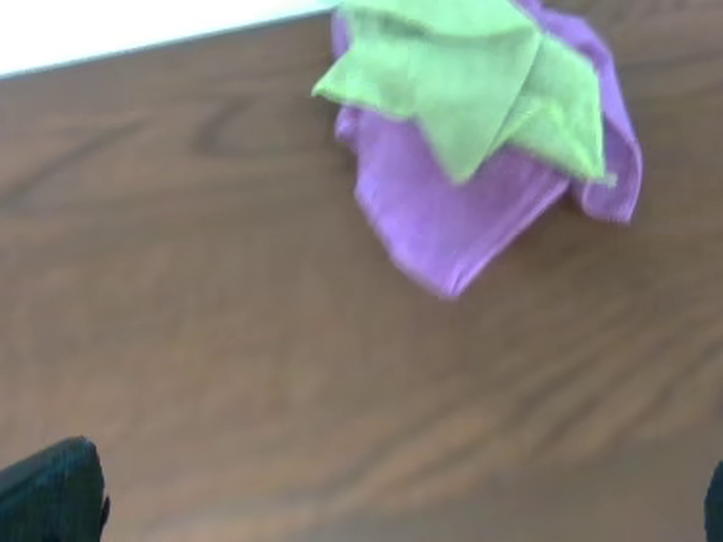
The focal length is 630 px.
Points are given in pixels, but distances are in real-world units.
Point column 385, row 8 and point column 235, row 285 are 19.2 centimetres apart.
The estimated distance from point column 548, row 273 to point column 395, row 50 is 16.8 centimetres.
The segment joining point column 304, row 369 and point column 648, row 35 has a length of 35.1 centimetres.
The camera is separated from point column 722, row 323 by 37.2 centimetres.
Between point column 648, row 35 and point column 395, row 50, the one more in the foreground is point column 395, row 50.
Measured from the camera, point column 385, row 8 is 37.0 centimetres away.
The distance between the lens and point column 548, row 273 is 38.9 centimetres.
